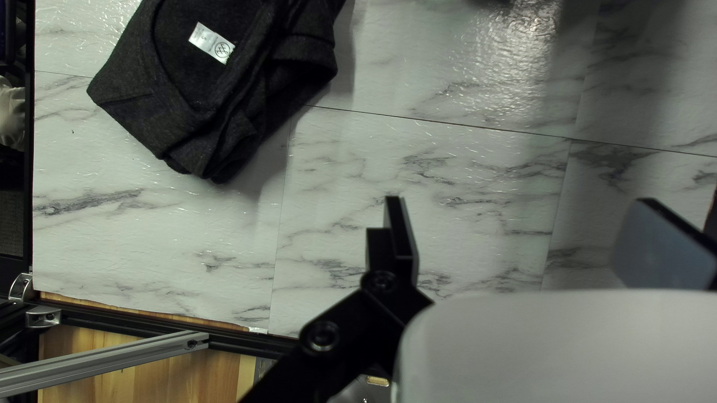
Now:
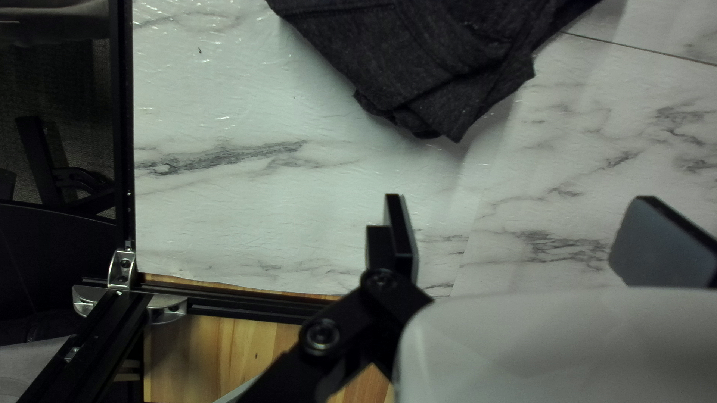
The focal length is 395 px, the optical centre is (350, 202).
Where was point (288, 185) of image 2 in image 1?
[132, 222]
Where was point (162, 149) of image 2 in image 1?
[49, 197]
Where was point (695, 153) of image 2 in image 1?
[449, 191]
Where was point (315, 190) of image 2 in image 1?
[152, 225]
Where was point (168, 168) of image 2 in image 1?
[53, 210]
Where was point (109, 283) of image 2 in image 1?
[9, 297]
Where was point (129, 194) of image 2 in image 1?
[29, 229]
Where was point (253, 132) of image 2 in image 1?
[107, 184]
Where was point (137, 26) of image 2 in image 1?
[36, 119]
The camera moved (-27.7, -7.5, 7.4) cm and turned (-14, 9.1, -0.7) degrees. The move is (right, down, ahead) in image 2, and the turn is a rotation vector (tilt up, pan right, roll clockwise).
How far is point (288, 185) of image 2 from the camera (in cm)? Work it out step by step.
Match in image 1: (132, 222)
Lens distortion: small
Without the rotation = (132, 222) rotated by (14, -9.1, 0.7) degrees = (36, 118)
Shift in x = 36 - 288 = -252 px
Pixels from centre = 36 - 350 = -314 px
Depth = (focal length × move right - pixels from centre × move ahead) / shift = (395 × (-27.7) - (-314) × 7.4) / (-252) = (-10941.5 - (-2323.6)) / (-252) = -8617.9 / (-252) = 34.2 cm
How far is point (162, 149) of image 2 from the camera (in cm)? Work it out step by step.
Match in image 1: (49, 197)
Lens distortion: small
Without the rotation = (49, 197) rotated by (14, -9.1, 0.7) degrees = (-79, 84)
Shift in x = -79 - 162 = -241 px
Pixels from centre = -79 - 350 = -429 px
Depth = (focal length × move right - pixels from centre × move ahead) / shift = (395 × (-27.7) - (-429) × 7.4) / (-241) = (-10941.5 - (-3174.6)) / (-241) = -7766.9 / (-241) = 32.2 cm
